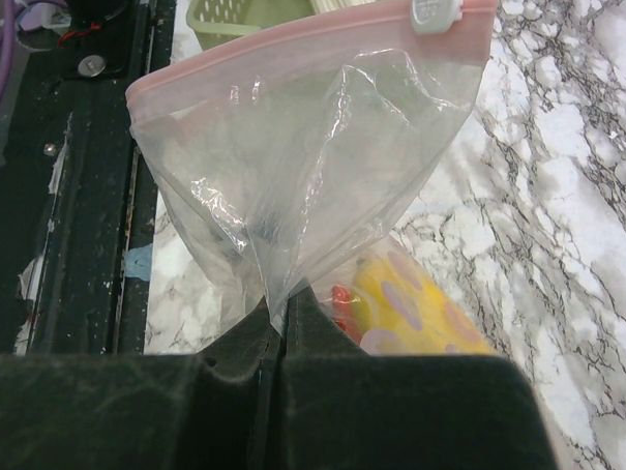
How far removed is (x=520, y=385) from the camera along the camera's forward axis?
0.108 feet

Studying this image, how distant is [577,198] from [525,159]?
0.051 meters

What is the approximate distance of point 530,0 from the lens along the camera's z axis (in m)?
0.420

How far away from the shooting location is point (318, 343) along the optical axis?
86mm

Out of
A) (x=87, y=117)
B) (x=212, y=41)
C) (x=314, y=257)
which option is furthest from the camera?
(x=87, y=117)

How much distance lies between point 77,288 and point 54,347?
0.047 metres

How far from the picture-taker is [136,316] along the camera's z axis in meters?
0.316

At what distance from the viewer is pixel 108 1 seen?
1.381 feet

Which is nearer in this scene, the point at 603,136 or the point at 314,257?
the point at 314,257

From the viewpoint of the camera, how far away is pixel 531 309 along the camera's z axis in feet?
0.969

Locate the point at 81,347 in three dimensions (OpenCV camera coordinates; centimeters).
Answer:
(-17.7, 8.6, 30.6)

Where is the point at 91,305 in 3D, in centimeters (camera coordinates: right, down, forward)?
(-17.6, 5.6, 31.9)

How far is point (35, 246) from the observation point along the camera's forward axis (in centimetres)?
33.9

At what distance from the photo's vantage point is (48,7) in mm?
458

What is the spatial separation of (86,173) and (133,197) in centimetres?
5.3

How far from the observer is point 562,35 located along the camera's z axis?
1.305ft

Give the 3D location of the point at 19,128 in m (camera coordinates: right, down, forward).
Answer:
(-0.289, -0.104, 0.391)

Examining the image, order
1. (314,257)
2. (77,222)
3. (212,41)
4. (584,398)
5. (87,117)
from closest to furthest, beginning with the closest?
(314,257), (584,398), (212,41), (77,222), (87,117)

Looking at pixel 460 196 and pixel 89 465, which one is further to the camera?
pixel 460 196

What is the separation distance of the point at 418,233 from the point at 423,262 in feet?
0.080

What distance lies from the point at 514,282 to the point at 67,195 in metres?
0.381

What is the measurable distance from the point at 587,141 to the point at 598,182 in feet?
0.135

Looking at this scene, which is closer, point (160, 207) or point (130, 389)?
point (130, 389)
